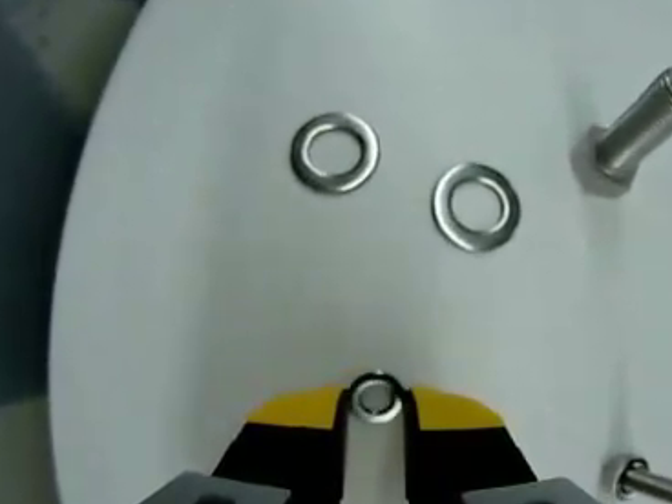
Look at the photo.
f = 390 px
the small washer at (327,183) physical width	3 cm
